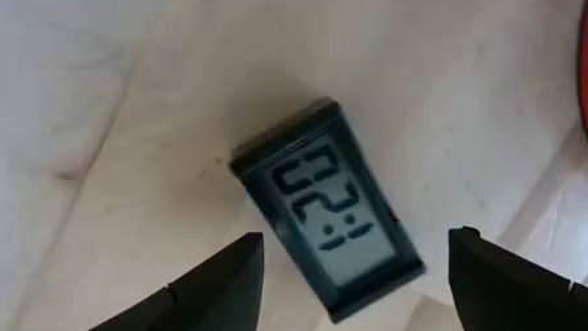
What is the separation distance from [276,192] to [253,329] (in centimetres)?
4.2

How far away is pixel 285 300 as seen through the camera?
0.149 m

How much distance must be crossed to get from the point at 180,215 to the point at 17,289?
0.058 m

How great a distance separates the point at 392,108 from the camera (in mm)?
135

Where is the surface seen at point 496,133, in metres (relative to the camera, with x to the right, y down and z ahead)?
(0.069, -0.011, 0.140)

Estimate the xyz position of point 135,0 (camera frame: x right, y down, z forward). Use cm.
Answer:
(-4.4, -4.5, 12.2)

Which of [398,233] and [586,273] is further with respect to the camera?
[586,273]

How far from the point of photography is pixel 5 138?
12.9cm

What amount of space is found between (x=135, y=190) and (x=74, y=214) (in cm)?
2.0

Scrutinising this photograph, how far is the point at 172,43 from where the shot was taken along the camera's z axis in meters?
0.126

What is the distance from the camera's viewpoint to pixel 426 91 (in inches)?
5.30

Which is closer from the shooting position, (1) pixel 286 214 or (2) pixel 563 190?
(1) pixel 286 214

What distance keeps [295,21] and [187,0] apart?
0.031 metres

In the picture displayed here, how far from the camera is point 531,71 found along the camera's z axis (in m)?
0.135

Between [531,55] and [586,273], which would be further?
[586,273]

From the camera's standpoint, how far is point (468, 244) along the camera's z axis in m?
0.092

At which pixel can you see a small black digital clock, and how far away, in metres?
(328,211), 0.128 metres

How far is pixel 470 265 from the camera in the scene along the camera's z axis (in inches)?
3.49
